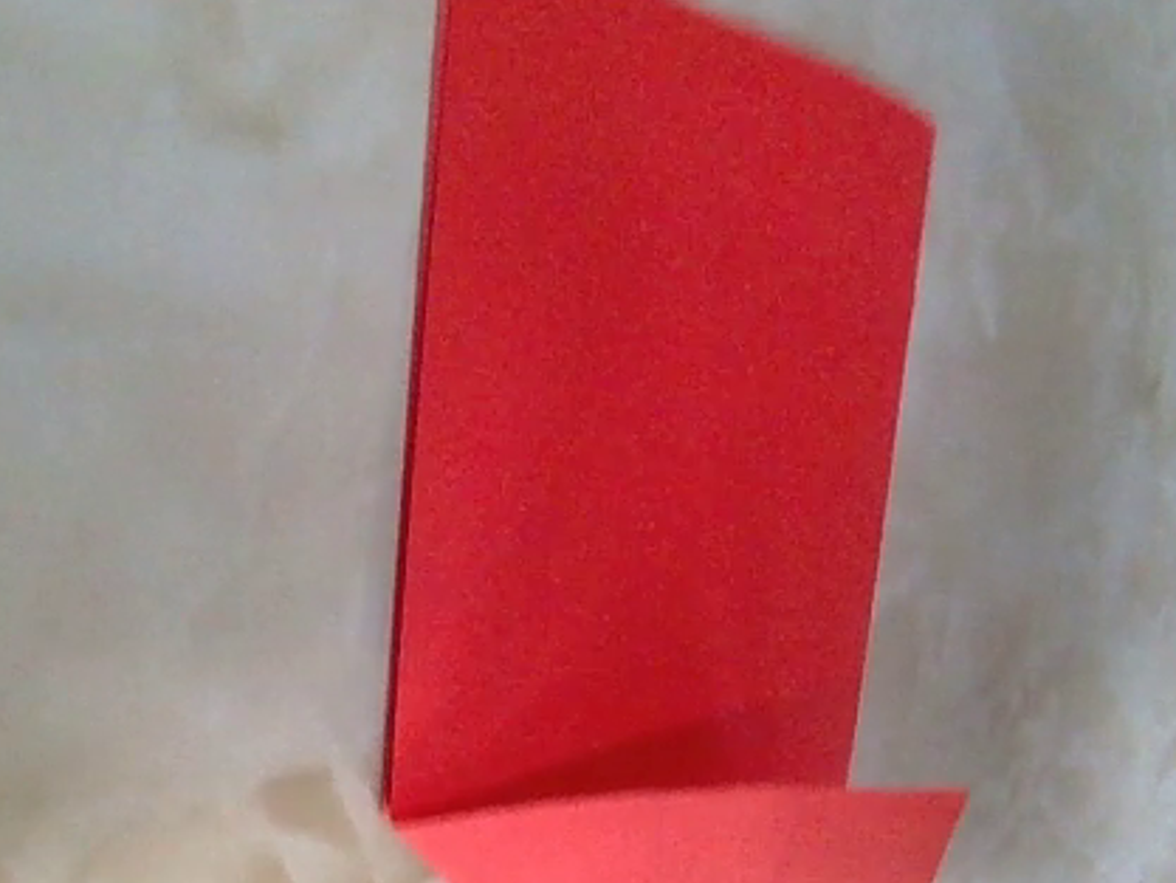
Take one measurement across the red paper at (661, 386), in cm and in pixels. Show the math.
Real size ≈ 10.4 cm
Endpoints: (631, 789), (690, 9)
Size in pixels = sqrt((690 - 631)^2 + (789 - 9)^2) = 782 px
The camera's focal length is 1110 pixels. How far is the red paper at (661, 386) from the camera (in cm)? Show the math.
Distance = focal length * real size / size in pixels = 1110 * 10.4 / 782 = 14.8 cm
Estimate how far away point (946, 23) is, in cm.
18.0
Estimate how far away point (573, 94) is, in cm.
13.1
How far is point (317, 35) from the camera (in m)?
0.109
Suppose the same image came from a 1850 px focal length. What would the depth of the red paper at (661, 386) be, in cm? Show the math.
Distance = focal length * real size / size in pixels = 1850 * 10.4 / 782 = 24.6 cm
